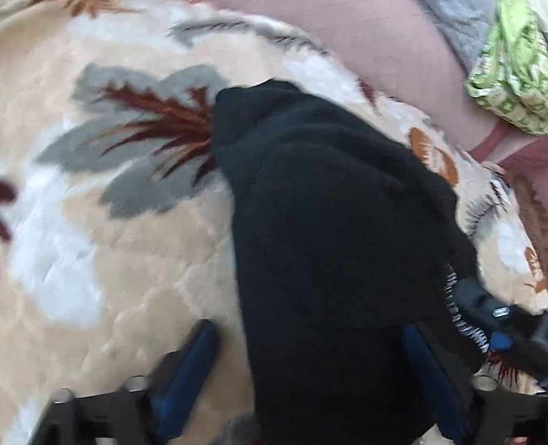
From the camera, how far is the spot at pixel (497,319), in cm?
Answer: around 12.3 cm
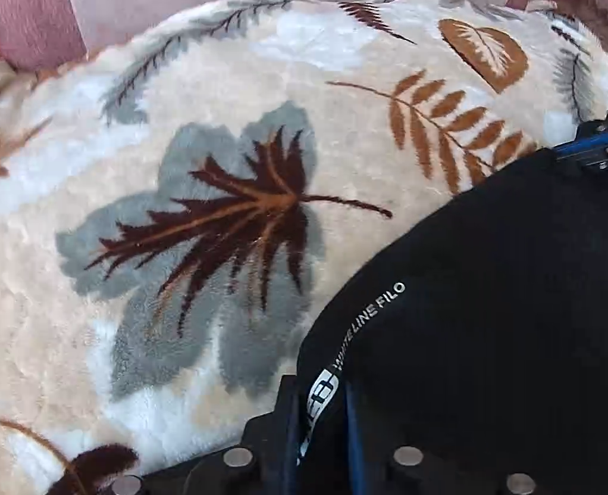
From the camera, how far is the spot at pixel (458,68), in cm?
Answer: around 26.7 cm
